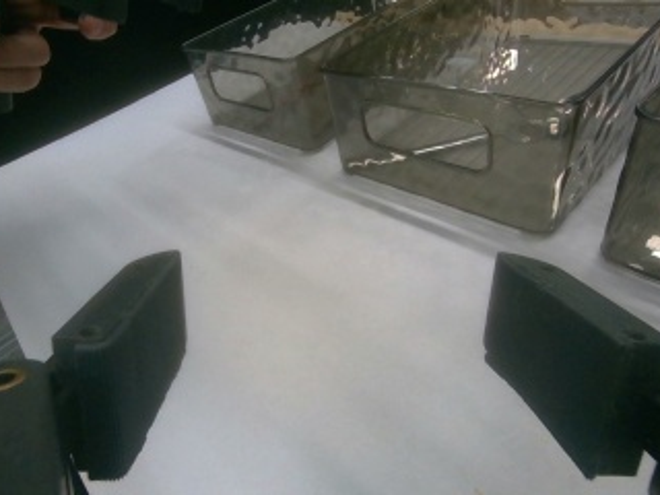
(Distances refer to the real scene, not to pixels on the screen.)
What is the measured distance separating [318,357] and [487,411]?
76 mm

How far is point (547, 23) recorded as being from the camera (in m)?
0.427

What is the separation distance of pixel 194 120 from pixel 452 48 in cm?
25.2

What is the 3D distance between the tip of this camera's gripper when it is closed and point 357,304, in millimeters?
126

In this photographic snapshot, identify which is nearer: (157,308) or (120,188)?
(157,308)

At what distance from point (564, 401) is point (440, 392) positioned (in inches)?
4.63

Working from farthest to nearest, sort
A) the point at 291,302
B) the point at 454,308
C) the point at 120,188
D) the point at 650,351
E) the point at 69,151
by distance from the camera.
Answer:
the point at 69,151 > the point at 120,188 > the point at 291,302 > the point at 454,308 > the point at 650,351

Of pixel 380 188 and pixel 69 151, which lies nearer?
pixel 380 188

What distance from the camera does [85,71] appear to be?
102.9cm

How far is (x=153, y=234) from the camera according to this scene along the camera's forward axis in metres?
0.316

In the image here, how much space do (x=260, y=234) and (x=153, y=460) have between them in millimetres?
150

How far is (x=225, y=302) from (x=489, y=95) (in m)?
0.172

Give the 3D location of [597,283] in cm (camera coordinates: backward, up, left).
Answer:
(-21.9, -1.7, -12.4)

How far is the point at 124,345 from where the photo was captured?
0.067m

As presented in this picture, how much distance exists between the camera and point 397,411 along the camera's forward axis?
19.0cm

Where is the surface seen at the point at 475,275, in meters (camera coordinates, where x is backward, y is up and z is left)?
(-0.237, -0.014, -0.074)

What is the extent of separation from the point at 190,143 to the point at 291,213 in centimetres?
17.0

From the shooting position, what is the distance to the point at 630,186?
0.199 metres

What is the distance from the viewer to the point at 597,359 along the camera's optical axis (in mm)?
73

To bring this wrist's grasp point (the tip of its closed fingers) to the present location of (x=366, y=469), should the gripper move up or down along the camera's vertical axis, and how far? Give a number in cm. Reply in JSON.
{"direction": "down", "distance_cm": 7.9}

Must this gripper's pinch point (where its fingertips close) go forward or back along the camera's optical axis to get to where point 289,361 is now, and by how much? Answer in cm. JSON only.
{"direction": "forward", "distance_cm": 10.4}

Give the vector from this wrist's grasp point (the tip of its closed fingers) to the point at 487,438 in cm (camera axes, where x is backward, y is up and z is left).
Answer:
(-6.3, -6.6, -6.0)

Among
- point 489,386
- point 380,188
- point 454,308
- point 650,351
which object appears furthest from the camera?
point 380,188

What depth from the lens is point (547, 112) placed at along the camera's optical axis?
203 millimetres

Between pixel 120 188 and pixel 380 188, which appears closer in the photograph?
pixel 380 188

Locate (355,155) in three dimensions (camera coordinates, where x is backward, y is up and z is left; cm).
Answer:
(-30.9, 6.3, -1.7)

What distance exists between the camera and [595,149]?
24.0cm
